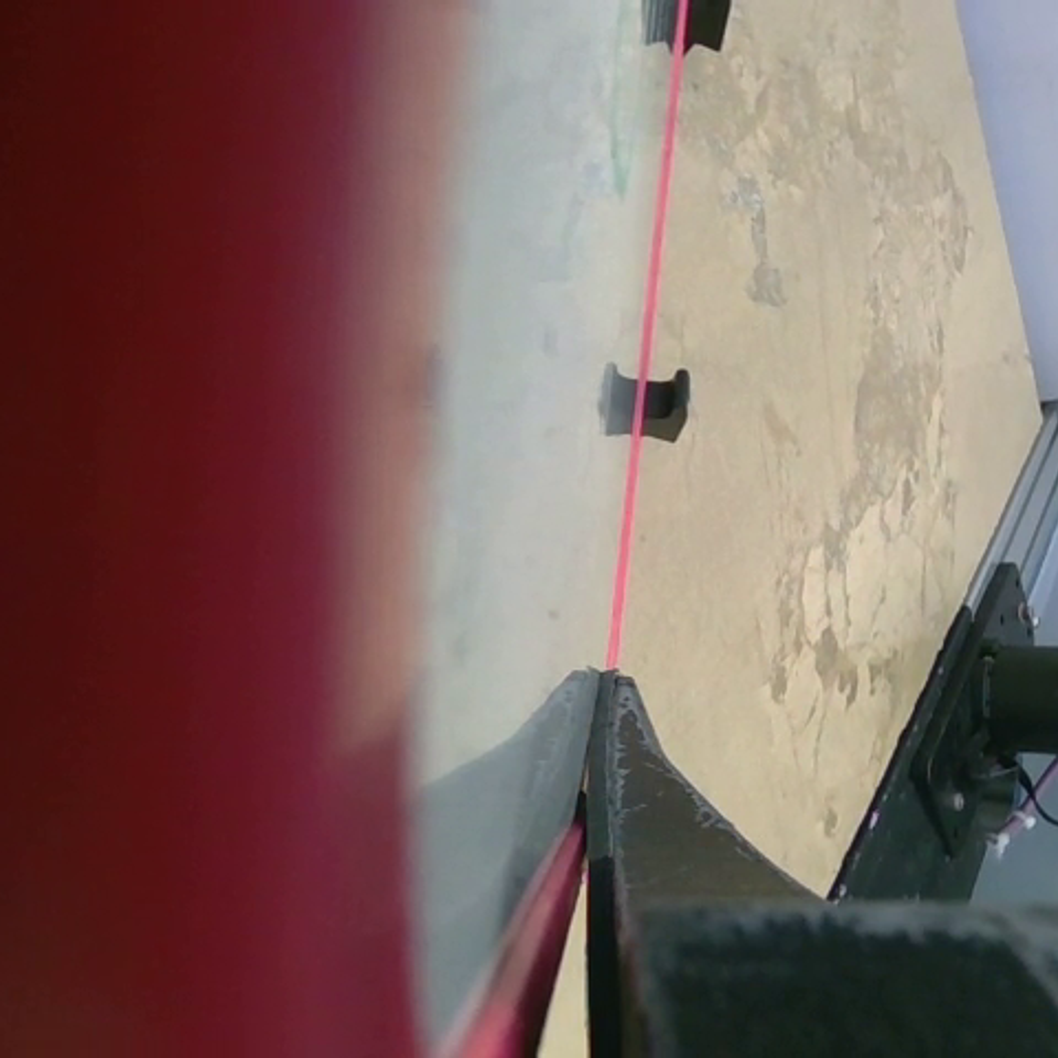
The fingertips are one hundred two millimetres off the table.
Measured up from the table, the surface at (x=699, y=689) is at zero millimetres.
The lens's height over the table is two hundred two millimetres.
